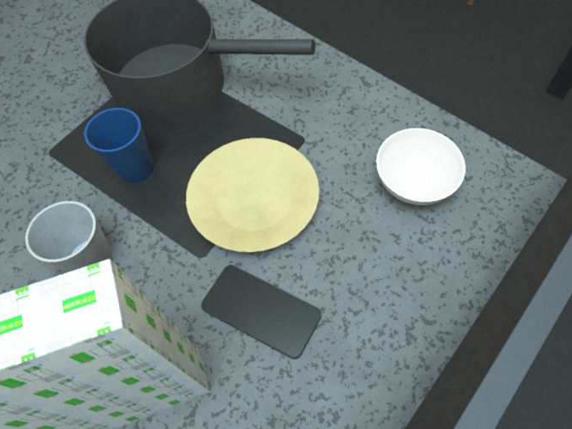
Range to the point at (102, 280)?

36.8 centimeters

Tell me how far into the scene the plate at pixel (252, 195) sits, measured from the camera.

74.8 centimeters

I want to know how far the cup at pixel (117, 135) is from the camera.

75.7 centimeters

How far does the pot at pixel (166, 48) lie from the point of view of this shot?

91.2 centimeters

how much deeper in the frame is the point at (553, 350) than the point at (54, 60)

38.8 centimeters

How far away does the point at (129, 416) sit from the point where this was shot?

58.0 centimeters

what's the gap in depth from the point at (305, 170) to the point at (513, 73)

105.7 centimeters

